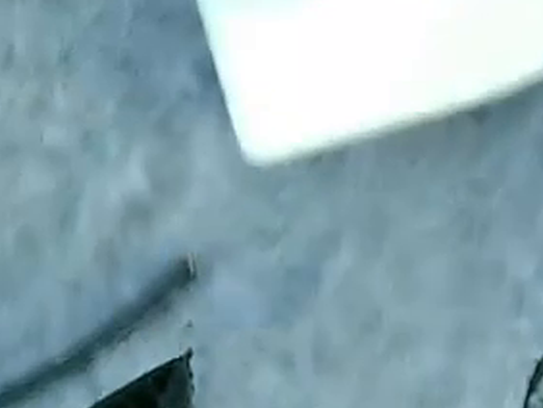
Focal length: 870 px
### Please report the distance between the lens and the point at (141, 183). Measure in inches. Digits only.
5.9

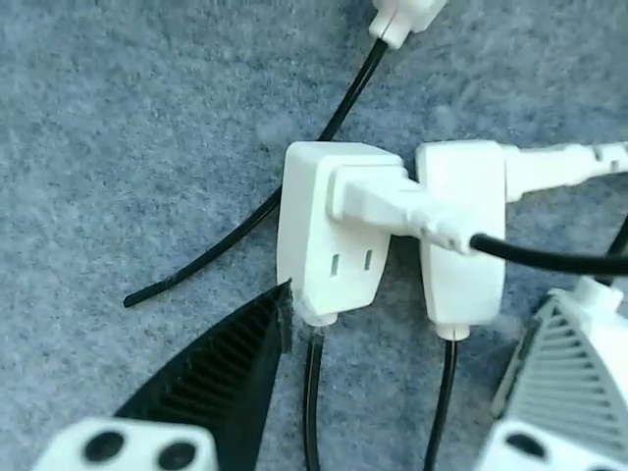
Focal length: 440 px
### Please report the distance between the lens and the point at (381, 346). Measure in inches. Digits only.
6.1

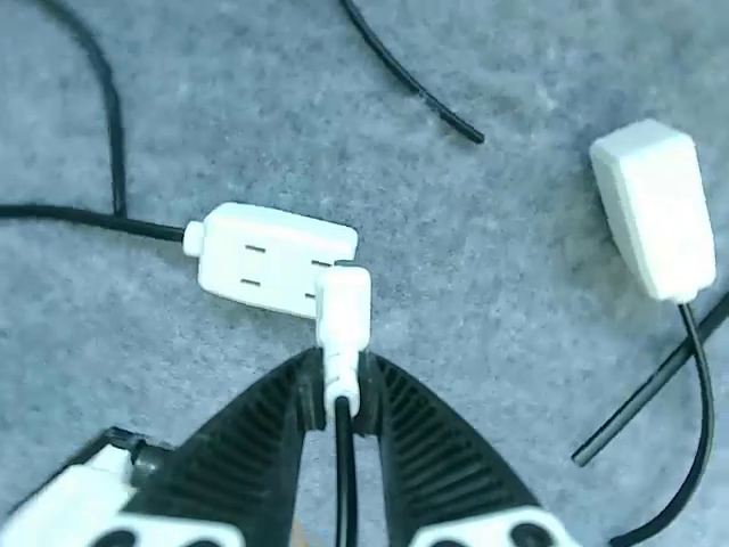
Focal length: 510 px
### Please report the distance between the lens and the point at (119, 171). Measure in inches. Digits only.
7.0

